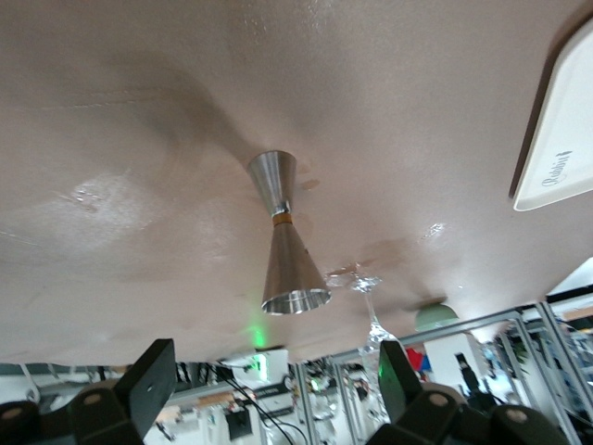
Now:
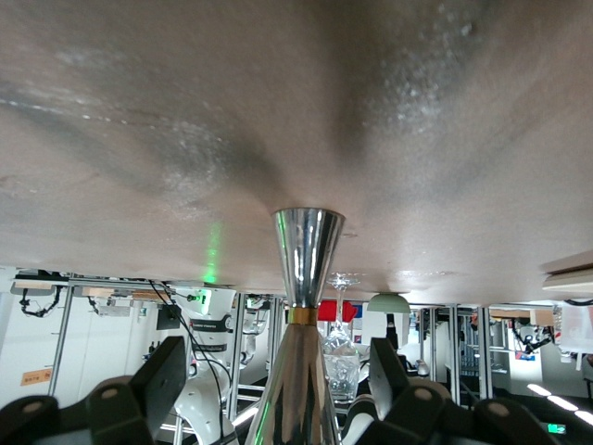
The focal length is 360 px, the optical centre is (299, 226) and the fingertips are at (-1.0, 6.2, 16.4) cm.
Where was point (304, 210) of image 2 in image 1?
[264, 155]
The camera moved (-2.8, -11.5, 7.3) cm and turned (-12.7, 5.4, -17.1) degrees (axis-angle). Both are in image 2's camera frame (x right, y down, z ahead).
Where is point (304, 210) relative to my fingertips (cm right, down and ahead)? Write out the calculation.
In image 1: (264, 155)
Lens distortion: small
With the camera's turn undone = (264, 155) rotated by (12.7, -5.4, 17.1) degrees = (263, 53)
Shift in y = 53 - 210 = -157 px
Pixels from centre = 53 - 226 = -173 px
Depth = (focal length * move down - pixels from centre * move ahead) / shift = (360 * (-11.5) - (-173) * 7.3) / (-157) = (-4140 - (-1262.9)) / (-157) = -2877.1 / (-157) = 18.3 cm
Right of the camera = (x - centre x) * depth / focal length = (304 - 299) * 18.3 / 360 = 0.3 cm
Down from the camera = (y - centre y) * depth / focal length = (210 - 226) * 18.3 / 360 = -0.8 cm
Offset = (right, down, depth) - fingertips = (0.3, -0.8, 18.3) - (-1.0, 6.2, 16.4) = (1.3, -7.0, 1.9) cm
Between the fingers? no
